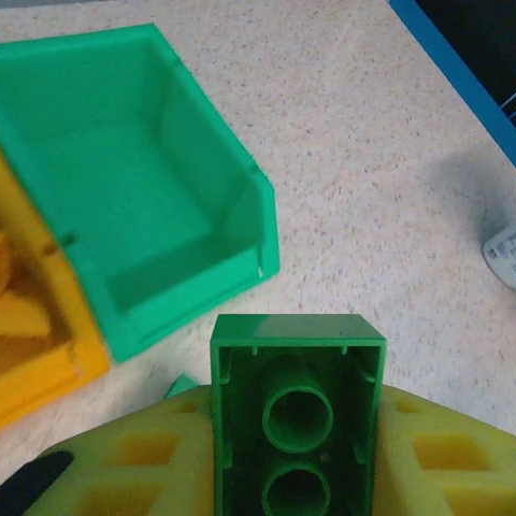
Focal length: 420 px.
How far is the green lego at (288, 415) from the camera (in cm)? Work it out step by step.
Real span ~ 2.9 cm
Edges: (213, 415), (375, 415)
Span in the image = 375 - 213 = 162 px
Distance = focal length * real span / span in the image = 420 * 2.9 / 162 = 7.5 cm
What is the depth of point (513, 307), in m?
0.401
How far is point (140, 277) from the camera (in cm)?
27.9
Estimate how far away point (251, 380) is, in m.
0.085
